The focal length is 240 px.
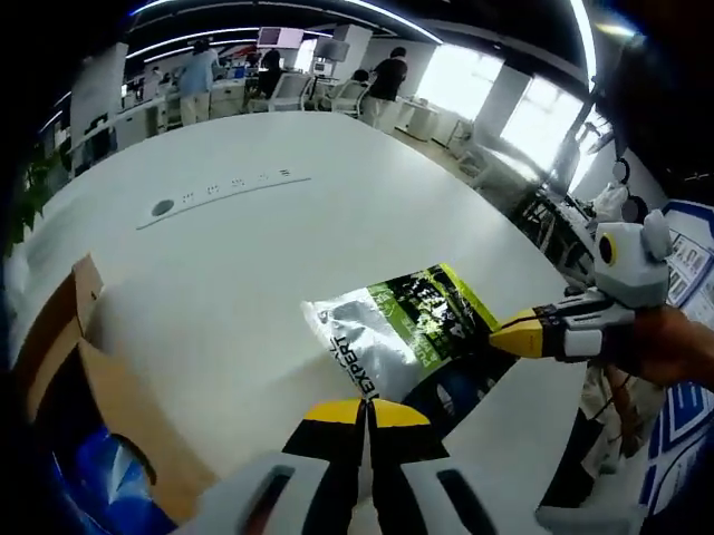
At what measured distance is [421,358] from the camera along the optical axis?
14.7cm

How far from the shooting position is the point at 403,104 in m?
2.867

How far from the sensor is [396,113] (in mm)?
2791

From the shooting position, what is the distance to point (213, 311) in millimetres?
179

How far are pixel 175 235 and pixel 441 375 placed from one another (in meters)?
0.318

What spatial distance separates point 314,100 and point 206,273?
3.015 metres

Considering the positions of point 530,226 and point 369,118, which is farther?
point 369,118

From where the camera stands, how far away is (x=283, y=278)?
0.223 metres

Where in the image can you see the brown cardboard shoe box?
[83,390]

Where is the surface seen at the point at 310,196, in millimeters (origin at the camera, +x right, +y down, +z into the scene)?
(-84, -137, 322)

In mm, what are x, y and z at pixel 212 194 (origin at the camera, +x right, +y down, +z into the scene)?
(-230, -141, 272)

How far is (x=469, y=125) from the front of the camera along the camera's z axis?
306.1 centimetres

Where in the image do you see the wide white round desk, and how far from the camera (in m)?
(257, 240), 0.243 m

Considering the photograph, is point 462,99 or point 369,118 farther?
point 462,99

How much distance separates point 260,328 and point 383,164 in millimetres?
454

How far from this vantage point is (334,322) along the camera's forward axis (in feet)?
0.453

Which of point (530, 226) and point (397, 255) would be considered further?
point (530, 226)

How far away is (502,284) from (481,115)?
13.871 feet

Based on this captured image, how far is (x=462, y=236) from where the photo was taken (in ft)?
1.224
